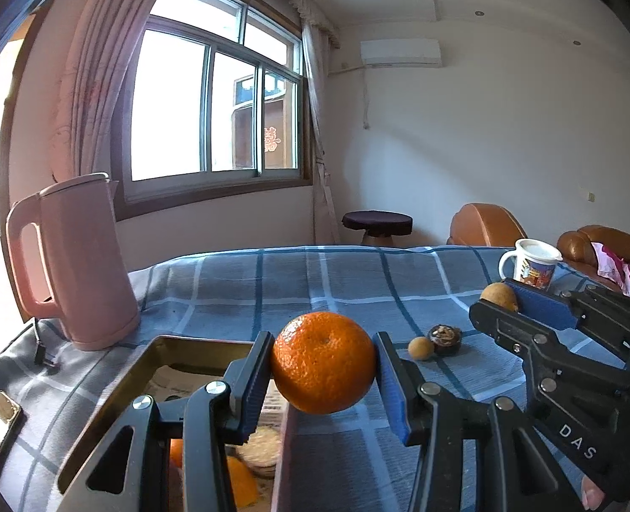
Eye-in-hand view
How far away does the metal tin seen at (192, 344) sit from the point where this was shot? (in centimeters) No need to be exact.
22 centimeters

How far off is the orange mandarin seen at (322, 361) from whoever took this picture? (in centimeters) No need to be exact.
9 centimeters

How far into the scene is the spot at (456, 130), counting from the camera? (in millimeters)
2010 millimeters

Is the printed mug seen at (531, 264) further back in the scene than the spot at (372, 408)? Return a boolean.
True

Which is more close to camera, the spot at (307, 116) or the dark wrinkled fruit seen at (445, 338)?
The dark wrinkled fruit seen at (445, 338)

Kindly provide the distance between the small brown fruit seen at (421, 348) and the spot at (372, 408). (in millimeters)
91 millimeters

